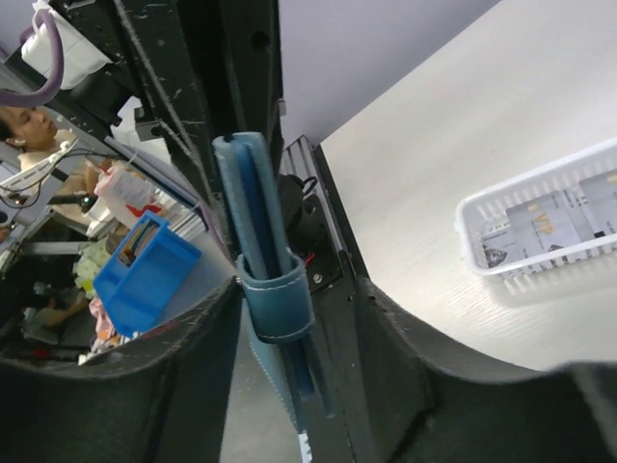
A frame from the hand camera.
From where the picture was taken, the surface at (x=606, y=344) is about 31 cm away.
In terms of distance to the camera, between the surface at (x=195, y=152) and the surface at (x=420, y=227) the larger belongs to the surface at (x=420, y=227).
The direct distance between the surface at (x=420, y=227) and the surface at (x=471, y=37) works out to 38 cm.
Looking at the surface at (x=471, y=37) and the surface at (x=440, y=191), what sits nearer the lens is the surface at (x=440, y=191).
